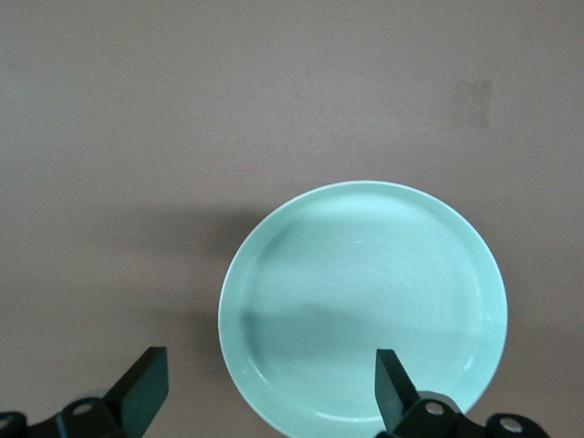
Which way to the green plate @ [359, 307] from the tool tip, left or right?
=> right
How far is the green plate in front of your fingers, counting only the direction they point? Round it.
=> approximately 7 centimetres
